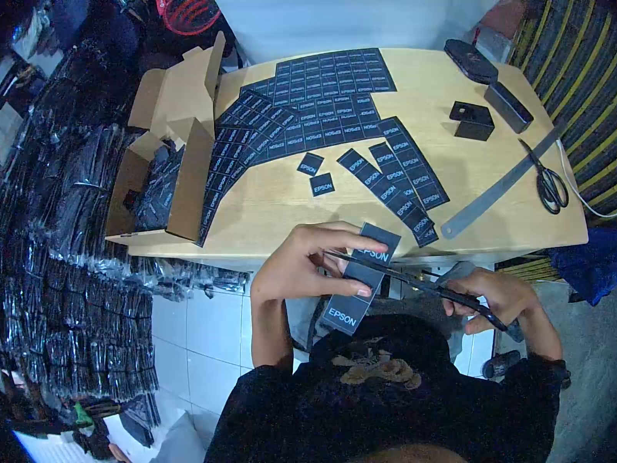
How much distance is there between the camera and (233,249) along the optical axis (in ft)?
1.44

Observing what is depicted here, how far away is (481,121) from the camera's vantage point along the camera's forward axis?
33.2cm

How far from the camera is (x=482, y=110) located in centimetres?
32.7

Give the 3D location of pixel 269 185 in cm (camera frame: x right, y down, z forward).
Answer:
(-7.5, -8.7, 44.5)

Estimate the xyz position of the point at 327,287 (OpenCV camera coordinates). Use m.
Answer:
(0.018, 0.056, 0.231)

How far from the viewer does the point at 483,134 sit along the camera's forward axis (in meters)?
0.34

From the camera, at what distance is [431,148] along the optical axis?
391 mm

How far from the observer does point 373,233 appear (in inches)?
8.90

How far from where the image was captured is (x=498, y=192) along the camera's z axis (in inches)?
13.40

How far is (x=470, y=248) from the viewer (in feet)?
1.13

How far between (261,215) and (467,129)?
1.410 feet

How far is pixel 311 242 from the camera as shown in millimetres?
226

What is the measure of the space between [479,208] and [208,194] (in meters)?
0.54

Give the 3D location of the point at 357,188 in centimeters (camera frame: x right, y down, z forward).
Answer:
(8.4, -7.6, 40.4)

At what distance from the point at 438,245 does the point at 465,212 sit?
8.3cm

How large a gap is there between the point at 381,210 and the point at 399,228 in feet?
0.14

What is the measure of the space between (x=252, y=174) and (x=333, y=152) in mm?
169
